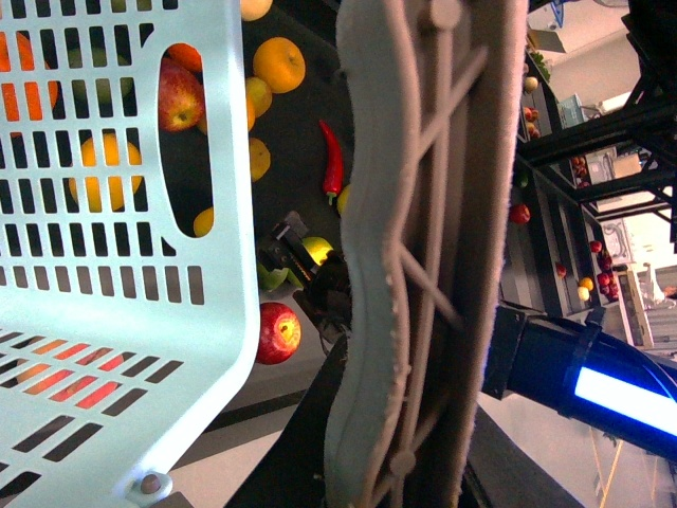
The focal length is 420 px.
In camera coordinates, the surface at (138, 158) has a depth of 0.24 meters.
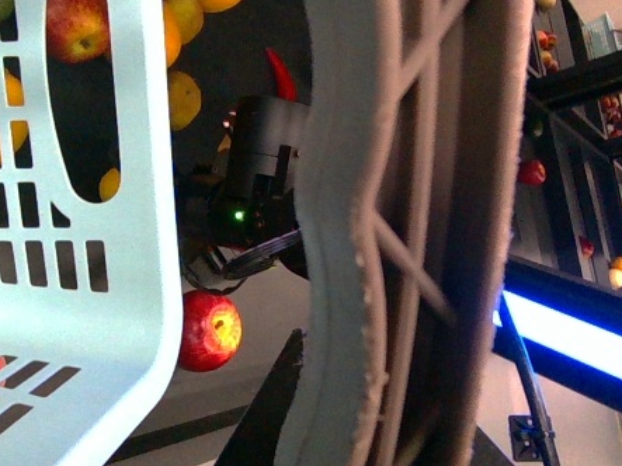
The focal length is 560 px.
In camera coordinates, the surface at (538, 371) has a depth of 0.29 meters.
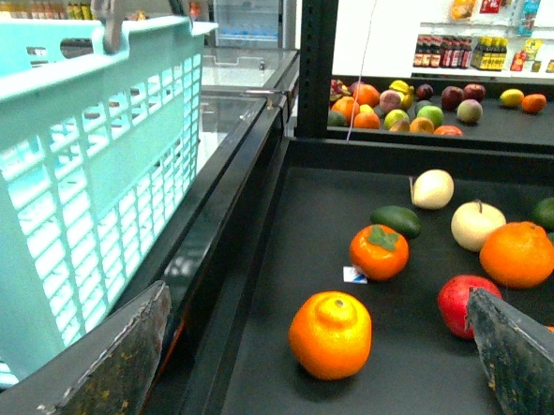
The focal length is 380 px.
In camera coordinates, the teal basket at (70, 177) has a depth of 0.21 meters.
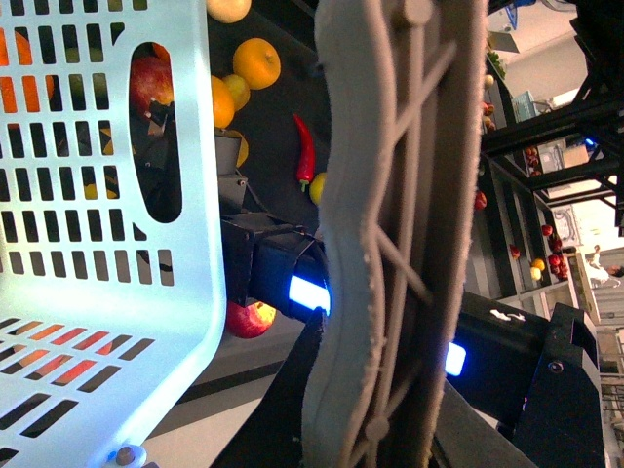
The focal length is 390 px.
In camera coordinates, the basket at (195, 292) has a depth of 0.23 meters.
